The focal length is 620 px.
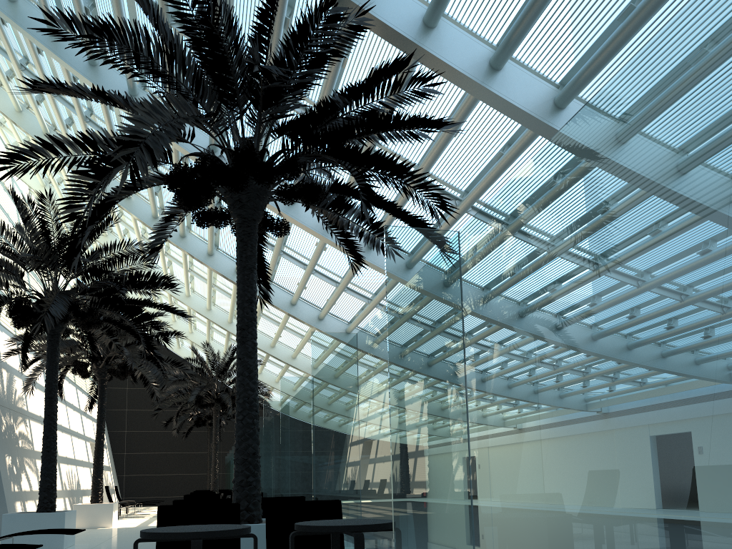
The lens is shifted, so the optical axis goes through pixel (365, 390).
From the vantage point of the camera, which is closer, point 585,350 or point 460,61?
point 585,350

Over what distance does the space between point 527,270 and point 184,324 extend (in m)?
28.9

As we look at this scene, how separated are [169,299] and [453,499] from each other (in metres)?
25.0

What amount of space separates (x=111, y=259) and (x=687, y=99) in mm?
12071

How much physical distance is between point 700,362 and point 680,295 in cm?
25

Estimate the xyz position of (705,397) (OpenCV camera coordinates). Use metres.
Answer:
(1.12, 0.02, 2.05)

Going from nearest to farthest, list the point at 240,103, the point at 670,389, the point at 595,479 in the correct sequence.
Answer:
1. the point at 670,389
2. the point at 595,479
3. the point at 240,103

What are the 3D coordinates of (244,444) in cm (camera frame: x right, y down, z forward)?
(-133, 59, 679)

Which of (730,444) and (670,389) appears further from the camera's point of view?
(670,389)

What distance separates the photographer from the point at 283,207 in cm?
1322

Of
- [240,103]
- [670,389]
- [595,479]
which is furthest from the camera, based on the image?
[240,103]

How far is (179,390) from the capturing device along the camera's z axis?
23273 mm

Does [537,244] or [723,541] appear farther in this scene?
[537,244]

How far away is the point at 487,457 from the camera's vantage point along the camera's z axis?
363 cm

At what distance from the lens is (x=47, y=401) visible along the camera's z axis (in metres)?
11.7

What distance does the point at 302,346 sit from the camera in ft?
75.6

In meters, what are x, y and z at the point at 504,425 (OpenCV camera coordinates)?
(0.76, 0.19, 3.43)

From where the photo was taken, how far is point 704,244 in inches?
81.2

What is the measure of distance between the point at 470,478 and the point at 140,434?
34.3 metres

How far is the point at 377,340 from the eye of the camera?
597 cm

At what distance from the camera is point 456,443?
386 centimetres

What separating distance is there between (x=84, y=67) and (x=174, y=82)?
8.12m

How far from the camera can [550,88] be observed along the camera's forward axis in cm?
793
